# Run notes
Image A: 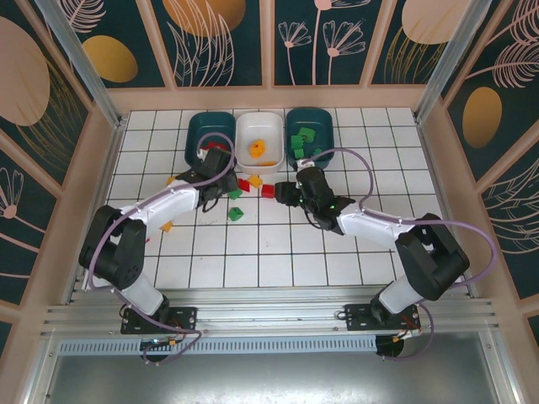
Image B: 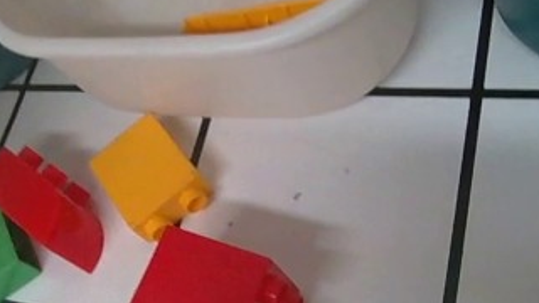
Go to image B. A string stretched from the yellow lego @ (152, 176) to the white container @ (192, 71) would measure 4.8cm.
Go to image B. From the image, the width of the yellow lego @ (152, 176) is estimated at 3.1cm.
